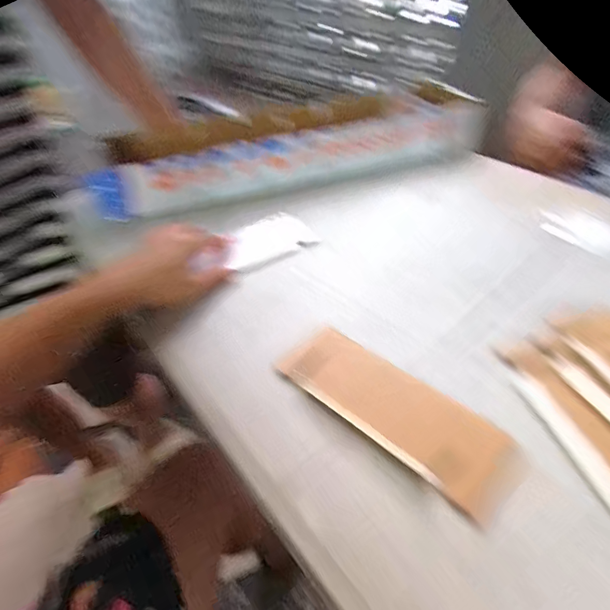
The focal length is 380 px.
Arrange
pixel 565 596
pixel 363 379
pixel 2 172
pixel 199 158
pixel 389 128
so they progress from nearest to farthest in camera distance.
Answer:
1. pixel 2 172
2. pixel 565 596
3. pixel 363 379
4. pixel 199 158
5. pixel 389 128

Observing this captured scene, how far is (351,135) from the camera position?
0.619m

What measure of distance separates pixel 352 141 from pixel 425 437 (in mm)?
491

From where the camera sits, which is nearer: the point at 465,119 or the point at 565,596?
the point at 565,596

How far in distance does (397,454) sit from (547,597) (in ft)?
0.408

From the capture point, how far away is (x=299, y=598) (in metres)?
0.878

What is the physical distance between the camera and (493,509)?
28.1 centimetres

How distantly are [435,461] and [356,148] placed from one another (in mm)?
505

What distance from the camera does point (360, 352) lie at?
0.361 m

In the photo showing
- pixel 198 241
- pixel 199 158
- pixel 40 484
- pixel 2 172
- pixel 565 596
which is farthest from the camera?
pixel 40 484

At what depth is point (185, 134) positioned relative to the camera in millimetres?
952

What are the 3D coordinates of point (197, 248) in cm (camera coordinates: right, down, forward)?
(-13.2, -7.0, 46.2)

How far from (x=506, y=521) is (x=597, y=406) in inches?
4.93

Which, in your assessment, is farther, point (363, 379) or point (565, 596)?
point (363, 379)

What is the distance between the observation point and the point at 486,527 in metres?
0.277

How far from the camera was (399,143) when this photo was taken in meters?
0.634

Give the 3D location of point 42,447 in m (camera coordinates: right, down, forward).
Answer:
(-0.784, 0.426, 1.125)

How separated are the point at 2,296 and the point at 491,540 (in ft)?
1.296

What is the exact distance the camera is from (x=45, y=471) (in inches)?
44.14

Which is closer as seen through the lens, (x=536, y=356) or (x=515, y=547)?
(x=515, y=547)

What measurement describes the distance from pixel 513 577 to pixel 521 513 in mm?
42

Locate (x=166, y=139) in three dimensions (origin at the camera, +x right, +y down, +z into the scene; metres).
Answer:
(-0.327, -0.390, 0.890)

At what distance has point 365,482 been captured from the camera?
0.298 m
